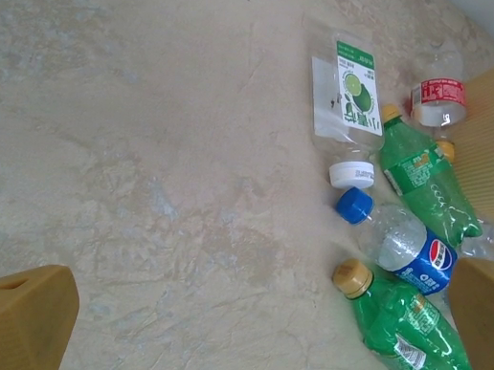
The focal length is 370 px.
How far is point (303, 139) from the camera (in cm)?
36.4
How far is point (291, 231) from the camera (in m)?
0.324
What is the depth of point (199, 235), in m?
0.279
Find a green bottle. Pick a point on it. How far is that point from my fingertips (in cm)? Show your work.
Where the fingertips would meet: pixel (258, 277), depth ≈ 9.4 cm
Green bottle: pixel (405, 330), depth ≈ 31.7 cm
Ahead = object depth - fingertip depth = 31.7 - 9.4 = 22.3 cm
Right of the fingertips ≈ 12.8 cm
Down from the fingertips ≈ 12.7 cm
Total distance = sqrt(ahead^2 + right^2 + down^2) = sqrt(22.3^2 + 12.8^2 + 12.7^2) = 28.7 cm
